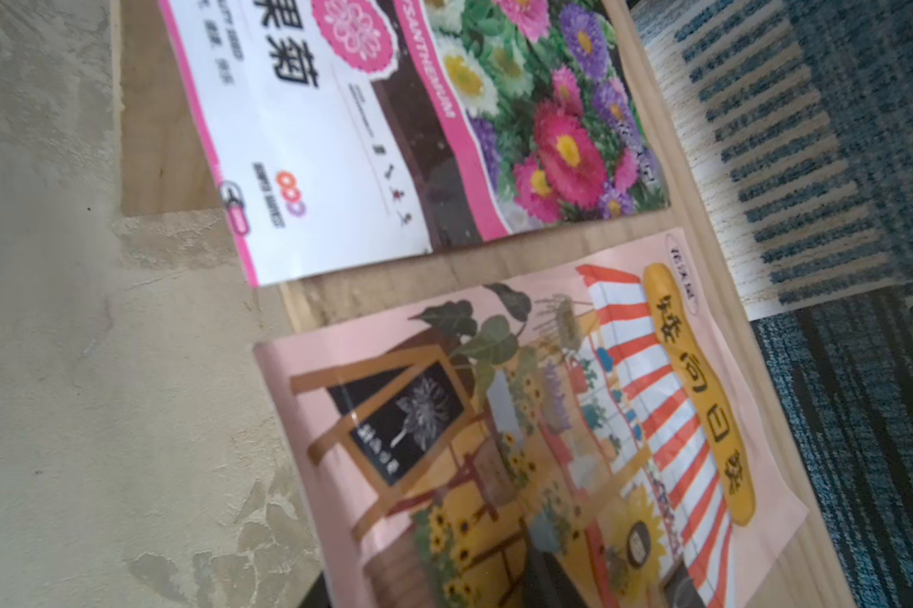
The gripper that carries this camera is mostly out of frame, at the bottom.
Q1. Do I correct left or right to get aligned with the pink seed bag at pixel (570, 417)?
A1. right

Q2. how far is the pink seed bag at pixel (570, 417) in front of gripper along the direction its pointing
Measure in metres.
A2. approx. 0.034 m

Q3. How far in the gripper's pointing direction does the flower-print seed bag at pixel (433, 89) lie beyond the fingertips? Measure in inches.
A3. approx. 2.8 in

